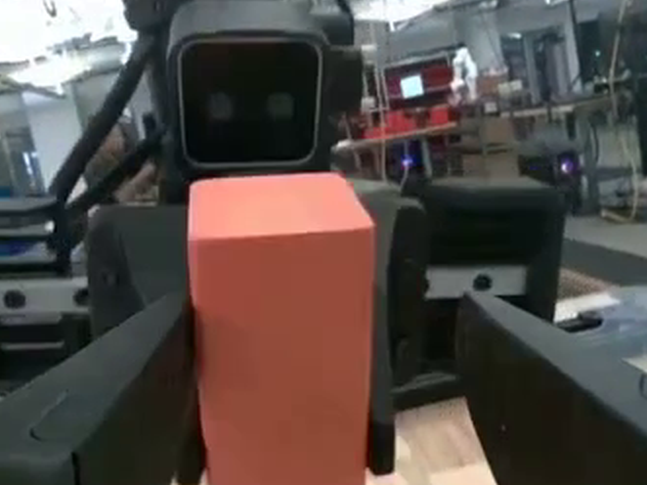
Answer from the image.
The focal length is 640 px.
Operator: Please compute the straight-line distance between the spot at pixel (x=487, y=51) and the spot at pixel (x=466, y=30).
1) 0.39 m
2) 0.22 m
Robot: 2) 0.22 m
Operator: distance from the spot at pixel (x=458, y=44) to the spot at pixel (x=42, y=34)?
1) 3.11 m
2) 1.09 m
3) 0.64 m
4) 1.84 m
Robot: 1) 3.11 m
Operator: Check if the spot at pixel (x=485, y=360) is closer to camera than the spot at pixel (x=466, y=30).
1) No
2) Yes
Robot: 2) Yes
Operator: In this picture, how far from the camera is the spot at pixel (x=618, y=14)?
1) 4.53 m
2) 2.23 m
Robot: 1) 4.53 m
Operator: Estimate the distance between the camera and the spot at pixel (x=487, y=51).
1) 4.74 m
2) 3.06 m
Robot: 1) 4.74 m
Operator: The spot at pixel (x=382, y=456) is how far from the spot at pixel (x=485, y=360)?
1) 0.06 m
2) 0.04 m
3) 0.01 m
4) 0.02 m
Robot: 2) 0.04 m
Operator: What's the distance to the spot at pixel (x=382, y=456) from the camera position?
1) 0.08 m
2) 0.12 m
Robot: 2) 0.12 m
